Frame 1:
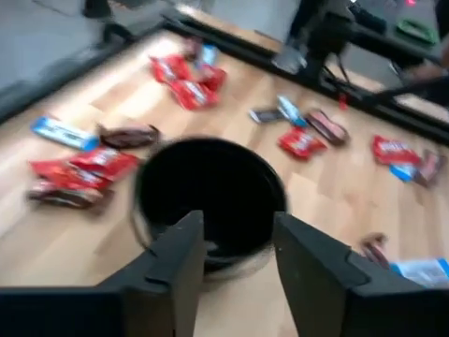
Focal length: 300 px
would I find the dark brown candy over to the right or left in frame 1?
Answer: left
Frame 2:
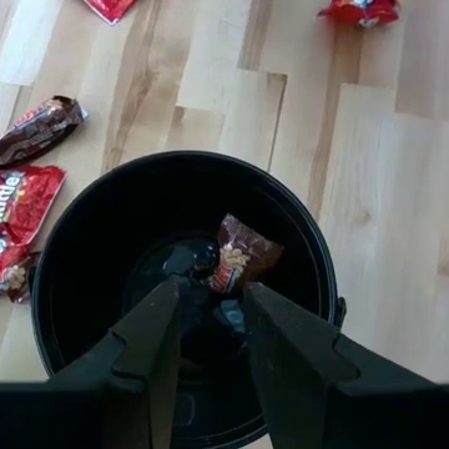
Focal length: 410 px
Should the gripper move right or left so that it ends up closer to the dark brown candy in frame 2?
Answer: left
